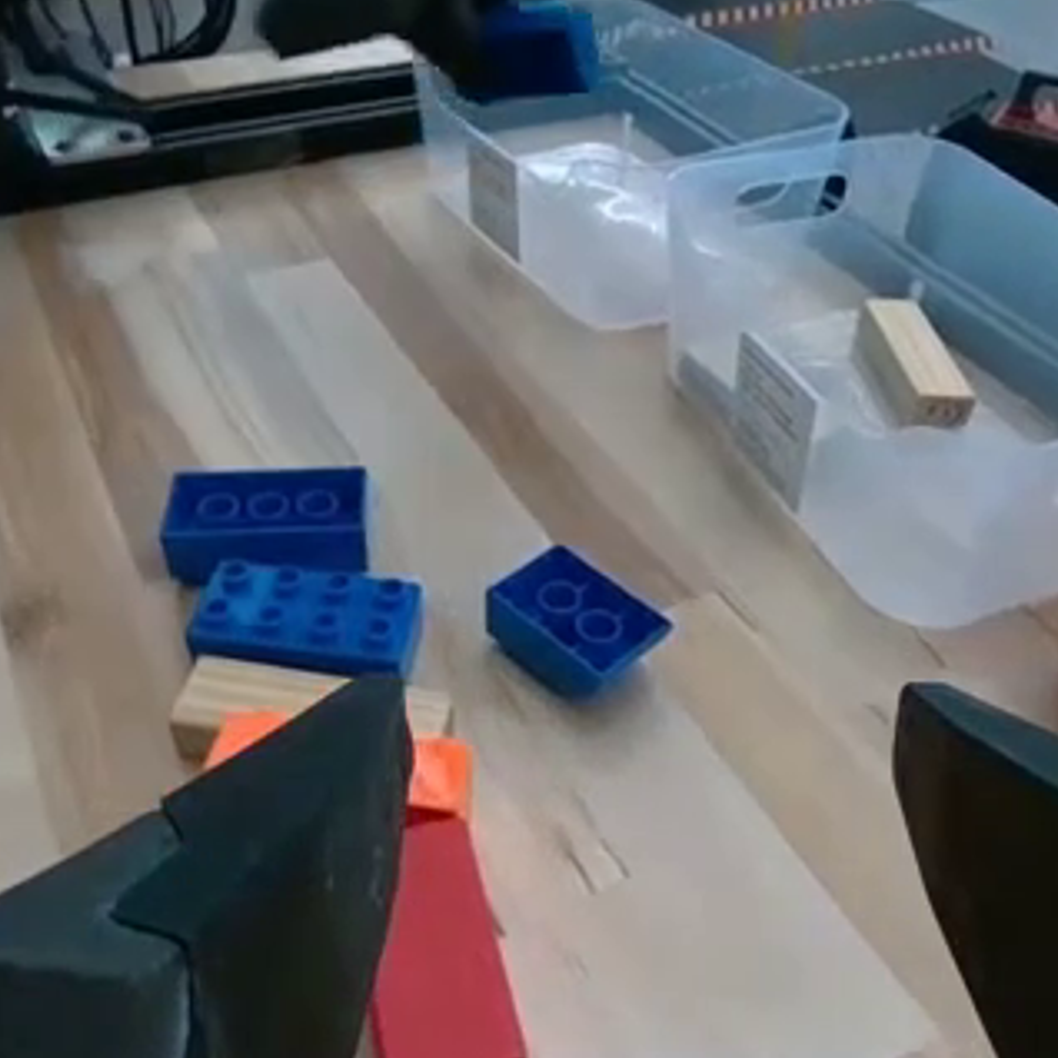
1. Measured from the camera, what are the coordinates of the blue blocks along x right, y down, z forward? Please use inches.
(-3.4, 0.5, 13.1)
